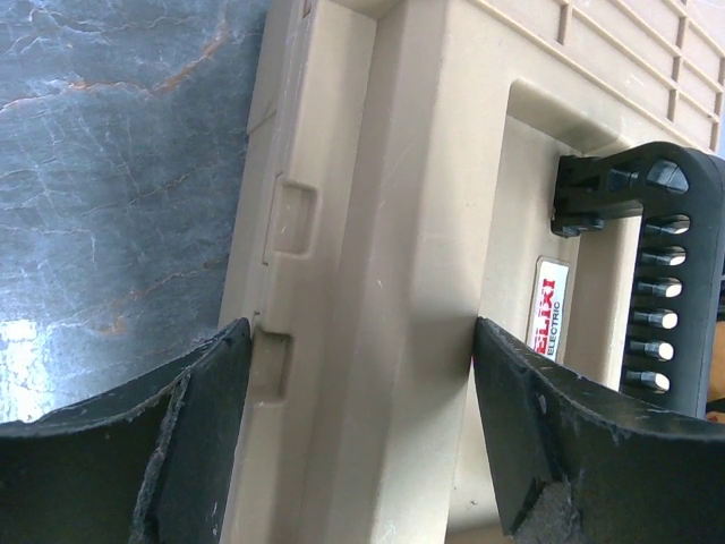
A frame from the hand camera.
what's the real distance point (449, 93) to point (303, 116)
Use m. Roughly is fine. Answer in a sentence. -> The distance from point (449, 93) to point (303, 116) is 0.05m.
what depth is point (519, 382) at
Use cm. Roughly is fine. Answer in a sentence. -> The camera sees point (519, 382) at a depth of 10cm.
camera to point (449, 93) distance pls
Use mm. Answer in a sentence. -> Measured from the camera, point (449, 93) is 134mm away.
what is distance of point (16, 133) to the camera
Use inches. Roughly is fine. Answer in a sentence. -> Point (16, 133) appears at a camera distance of 10in.
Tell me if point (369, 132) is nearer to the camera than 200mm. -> Yes
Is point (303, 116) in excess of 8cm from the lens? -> Yes
